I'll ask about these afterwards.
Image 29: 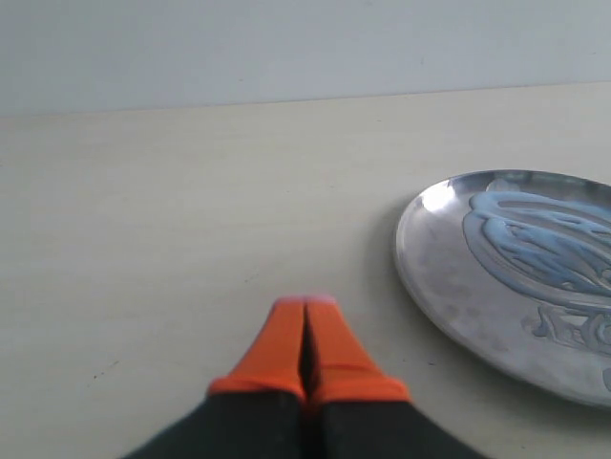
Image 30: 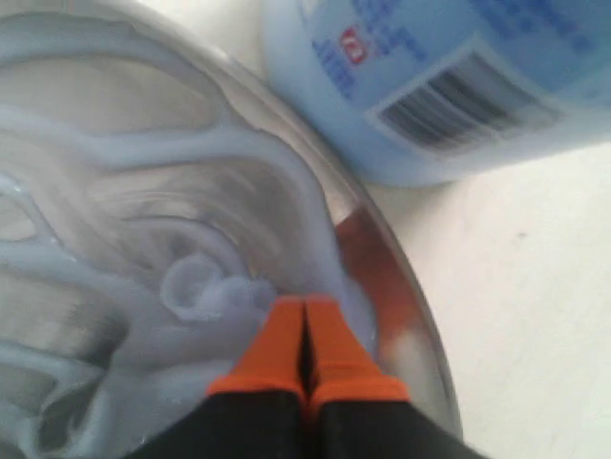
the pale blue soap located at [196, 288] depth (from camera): 0.12 m
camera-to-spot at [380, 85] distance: 0.09 m
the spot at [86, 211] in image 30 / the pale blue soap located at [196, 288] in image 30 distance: 0.03 m
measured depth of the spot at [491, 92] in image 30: 0.07 m
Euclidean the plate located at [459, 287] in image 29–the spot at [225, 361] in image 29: 0.17 m
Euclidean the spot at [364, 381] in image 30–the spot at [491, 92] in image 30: 0.05 m
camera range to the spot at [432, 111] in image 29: 0.61 m
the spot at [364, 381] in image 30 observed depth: 0.08 m
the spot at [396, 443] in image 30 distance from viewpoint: 0.06 m
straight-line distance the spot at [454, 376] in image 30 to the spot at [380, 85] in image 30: 0.10 m
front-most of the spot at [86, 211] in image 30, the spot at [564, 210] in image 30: The spot at [86, 211] in image 30
